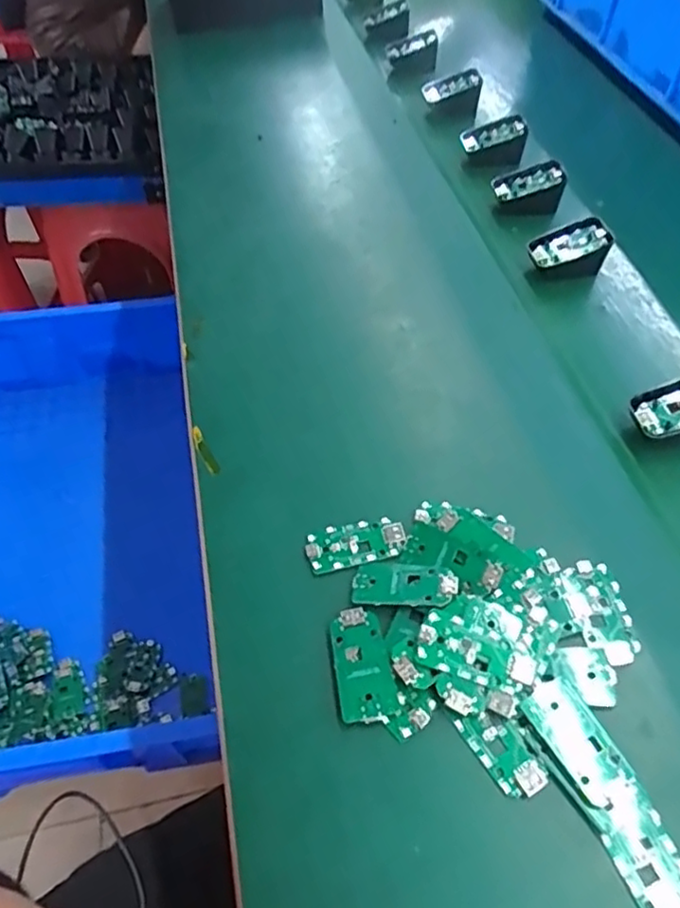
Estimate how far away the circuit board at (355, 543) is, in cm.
41.8
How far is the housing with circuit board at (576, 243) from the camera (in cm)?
59.5
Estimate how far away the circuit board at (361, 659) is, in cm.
36.9
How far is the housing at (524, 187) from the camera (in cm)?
66.3
